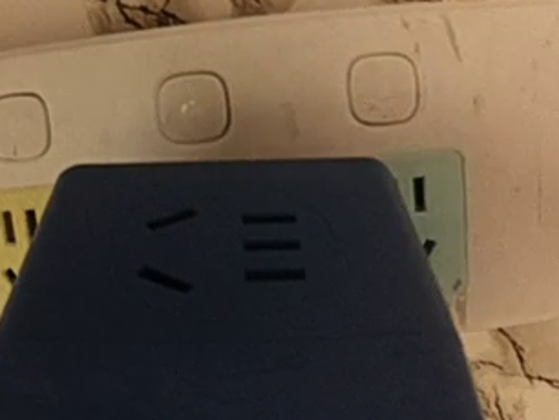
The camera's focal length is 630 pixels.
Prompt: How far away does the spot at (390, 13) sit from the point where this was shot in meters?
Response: 0.13 m

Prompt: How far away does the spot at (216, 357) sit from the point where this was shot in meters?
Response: 0.07 m

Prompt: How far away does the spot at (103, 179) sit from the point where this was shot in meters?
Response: 0.10 m

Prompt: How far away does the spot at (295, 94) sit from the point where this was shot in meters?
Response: 0.13 m

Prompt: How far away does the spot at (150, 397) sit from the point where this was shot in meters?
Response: 0.07 m

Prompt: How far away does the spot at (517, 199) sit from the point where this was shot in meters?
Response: 0.14 m

